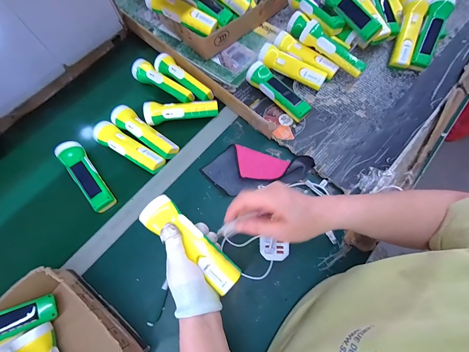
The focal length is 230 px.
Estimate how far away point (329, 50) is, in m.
0.517
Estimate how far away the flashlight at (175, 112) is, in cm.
54.4
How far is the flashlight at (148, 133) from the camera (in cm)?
52.7
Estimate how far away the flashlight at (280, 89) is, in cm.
54.1
